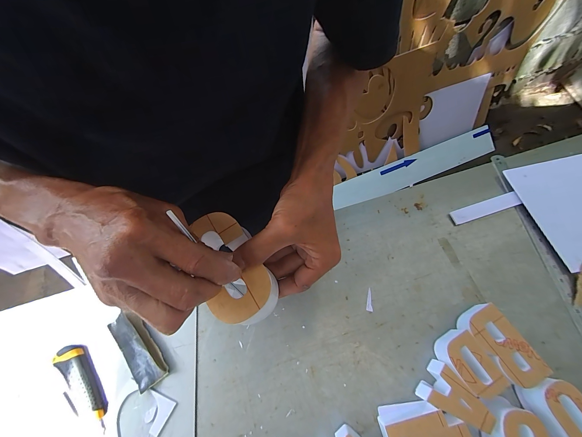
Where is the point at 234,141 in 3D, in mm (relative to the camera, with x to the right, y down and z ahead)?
(-60, -82, 268)

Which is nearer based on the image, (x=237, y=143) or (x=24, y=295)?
(x=237, y=143)

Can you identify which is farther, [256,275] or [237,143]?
[237,143]

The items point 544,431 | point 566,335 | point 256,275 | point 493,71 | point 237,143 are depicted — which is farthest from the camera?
point 493,71

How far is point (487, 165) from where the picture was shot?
55.5 centimetres

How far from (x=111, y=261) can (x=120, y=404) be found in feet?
1.326

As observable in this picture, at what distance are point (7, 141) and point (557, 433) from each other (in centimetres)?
69.0

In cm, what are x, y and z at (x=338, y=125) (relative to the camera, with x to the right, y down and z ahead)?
(5.1, -10.0, 26.9)

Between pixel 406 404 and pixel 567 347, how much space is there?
0.283 m

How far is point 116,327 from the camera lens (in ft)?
1.455

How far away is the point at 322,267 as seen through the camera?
0.797ft

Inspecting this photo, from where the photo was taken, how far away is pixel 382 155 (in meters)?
1.362

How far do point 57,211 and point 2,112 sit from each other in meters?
0.069

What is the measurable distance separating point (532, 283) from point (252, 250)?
1.730 ft

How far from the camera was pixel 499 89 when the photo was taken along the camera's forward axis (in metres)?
1.361

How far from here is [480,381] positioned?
35.9 centimetres

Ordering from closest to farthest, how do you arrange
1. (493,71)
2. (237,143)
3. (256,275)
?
(256,275) → (237,143) → (493,71)

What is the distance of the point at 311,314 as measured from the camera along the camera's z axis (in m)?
0.445

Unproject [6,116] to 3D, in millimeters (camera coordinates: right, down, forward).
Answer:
(-188, -67, 166)

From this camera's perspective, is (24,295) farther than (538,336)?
Yes

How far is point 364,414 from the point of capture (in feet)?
1.270

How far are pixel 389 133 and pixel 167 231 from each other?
1.378 m

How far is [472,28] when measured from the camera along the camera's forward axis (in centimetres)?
100.6
